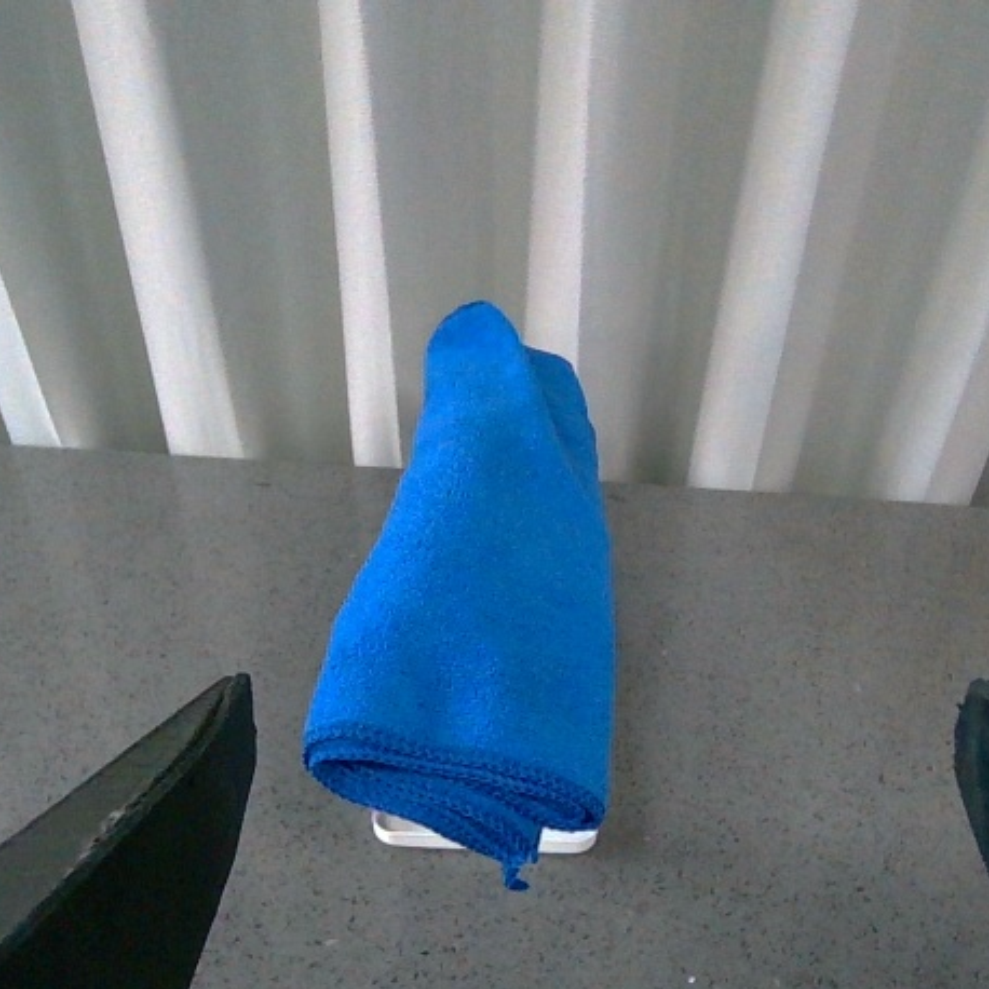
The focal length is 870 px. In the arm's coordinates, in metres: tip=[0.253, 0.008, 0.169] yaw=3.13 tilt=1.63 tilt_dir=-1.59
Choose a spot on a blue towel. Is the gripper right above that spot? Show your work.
Blue towel: at (461, 711)
Going straight down, the gripper lands: below the picture
Gap right in the picture ≈ -0.024 m
Gap up in the picture ≈ 0.154 m
Picture right, in the arm's axes = (cos(yaw), sin(yaw)) = (cos(3.13), sin(3.13)) = (-1.000, 0.012)
Picture up, in the arm's axes = (-sin(yaw), cos(yaw)) = (-0.012, -1.000)
Move = gap right × picture right + gap up × picture up = -0.024 × (-1.000, 0.012) + 0.154 × (-0.012, -1.000) = (0.022, -0.154) m
New position = tip + move = (0.253, 0.008) + (0.022, -0.154) = (0.275, -0.146) m
Distance to move = √(0.022² + (-0.154)²) = 0.156 m
Lined up (within 0.02 m)? 0.156 ≥ 0.02, so no
